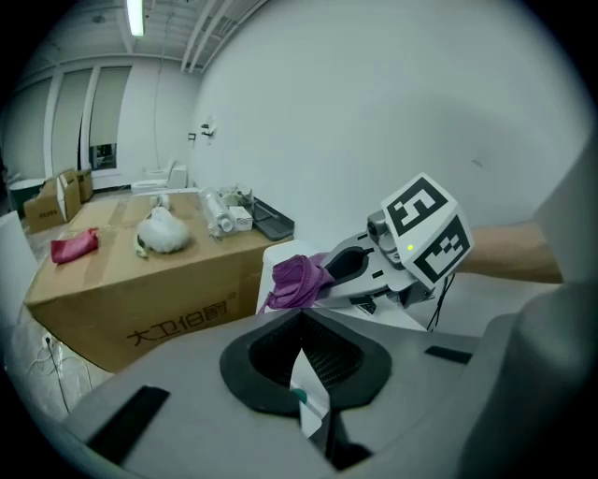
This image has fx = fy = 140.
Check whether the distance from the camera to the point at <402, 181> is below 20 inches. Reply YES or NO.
YES
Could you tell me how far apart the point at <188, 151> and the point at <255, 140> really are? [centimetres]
251.8 centimetres
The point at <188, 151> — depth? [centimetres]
193.3 centimetres
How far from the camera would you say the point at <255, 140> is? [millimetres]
601 millimetres
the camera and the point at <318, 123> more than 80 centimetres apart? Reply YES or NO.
NO
